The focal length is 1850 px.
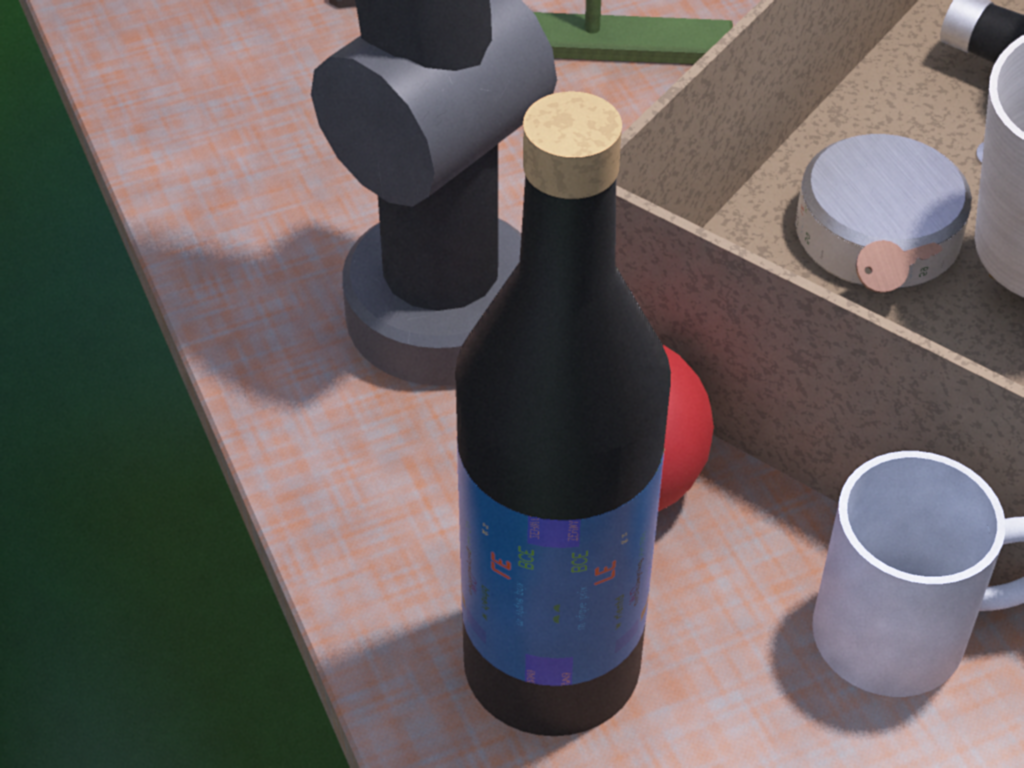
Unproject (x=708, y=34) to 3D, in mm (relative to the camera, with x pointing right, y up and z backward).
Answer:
(111, 198, -1045)

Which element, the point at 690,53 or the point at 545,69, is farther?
the point at 690,53

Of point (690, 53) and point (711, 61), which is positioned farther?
point (690, 53)

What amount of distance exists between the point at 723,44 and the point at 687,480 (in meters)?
0.214

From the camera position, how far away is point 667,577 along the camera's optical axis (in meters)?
0.817

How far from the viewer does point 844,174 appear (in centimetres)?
93.2

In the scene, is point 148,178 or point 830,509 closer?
point 830,509

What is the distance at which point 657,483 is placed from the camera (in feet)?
2.210

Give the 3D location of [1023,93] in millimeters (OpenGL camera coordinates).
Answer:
(239, 136, -861)

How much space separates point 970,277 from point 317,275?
0.331m

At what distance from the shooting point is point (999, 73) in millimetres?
825

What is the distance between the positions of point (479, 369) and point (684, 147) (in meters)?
0.293

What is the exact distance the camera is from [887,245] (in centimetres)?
89.9

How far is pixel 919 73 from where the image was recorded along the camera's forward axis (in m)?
1.038

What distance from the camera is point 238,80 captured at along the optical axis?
40.79 inches

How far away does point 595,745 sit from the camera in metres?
0.762

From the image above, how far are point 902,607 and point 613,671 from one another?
0.117 m
